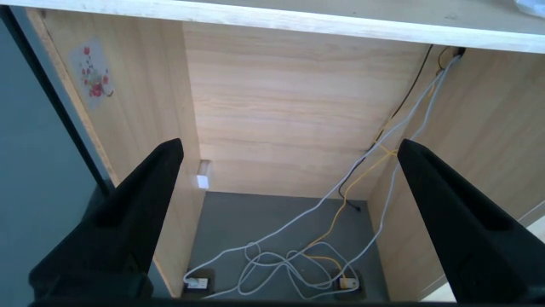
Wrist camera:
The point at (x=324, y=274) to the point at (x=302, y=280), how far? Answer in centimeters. 9.0 centimeters.
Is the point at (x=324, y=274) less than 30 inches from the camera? No.
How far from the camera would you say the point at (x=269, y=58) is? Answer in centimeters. 82.1 centimeters.
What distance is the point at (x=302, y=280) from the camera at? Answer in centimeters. 106.7 centimeters.
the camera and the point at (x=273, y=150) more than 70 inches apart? No.
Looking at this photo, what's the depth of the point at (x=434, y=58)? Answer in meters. 0.808 meters.
